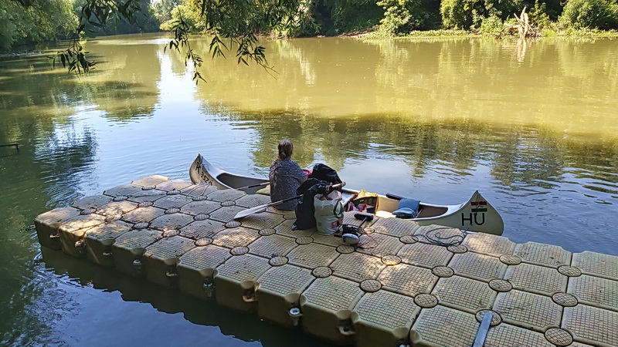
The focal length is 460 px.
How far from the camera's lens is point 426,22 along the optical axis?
4334cm

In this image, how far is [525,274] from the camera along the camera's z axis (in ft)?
14.8

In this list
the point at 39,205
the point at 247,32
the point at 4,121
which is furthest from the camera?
the point at 4,121

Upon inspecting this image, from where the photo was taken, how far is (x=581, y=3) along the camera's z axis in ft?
107

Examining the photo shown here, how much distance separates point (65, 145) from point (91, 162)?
219 cm

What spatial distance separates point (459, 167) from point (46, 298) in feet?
25.4

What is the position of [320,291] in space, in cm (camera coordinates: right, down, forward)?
(11, 113, 441)

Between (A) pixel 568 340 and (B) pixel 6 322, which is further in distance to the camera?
(B) pixel 6 322

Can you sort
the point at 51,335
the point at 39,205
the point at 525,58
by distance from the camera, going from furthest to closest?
1. the point at 525,58
2. the point at 39,205
3. the point at 51,335

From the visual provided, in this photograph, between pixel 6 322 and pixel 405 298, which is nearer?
pixel 405 298

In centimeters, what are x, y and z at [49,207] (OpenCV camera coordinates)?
(-477, 63, 849)

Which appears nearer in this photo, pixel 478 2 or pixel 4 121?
pixel 4 121

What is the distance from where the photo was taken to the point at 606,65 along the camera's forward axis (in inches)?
811

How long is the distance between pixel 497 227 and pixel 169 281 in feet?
14.4

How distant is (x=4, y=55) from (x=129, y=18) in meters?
45.3

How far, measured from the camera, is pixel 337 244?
5.32 meters

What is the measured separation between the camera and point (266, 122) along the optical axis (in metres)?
14.2

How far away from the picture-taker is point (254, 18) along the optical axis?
19.9ft

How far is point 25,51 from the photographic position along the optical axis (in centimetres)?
4462

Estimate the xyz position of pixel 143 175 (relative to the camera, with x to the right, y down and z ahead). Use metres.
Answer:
(-3.62, 0.04, 10.07)

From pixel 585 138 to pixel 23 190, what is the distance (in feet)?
41.4

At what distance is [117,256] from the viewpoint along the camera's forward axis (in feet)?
18.8

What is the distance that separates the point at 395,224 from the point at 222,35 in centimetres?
328
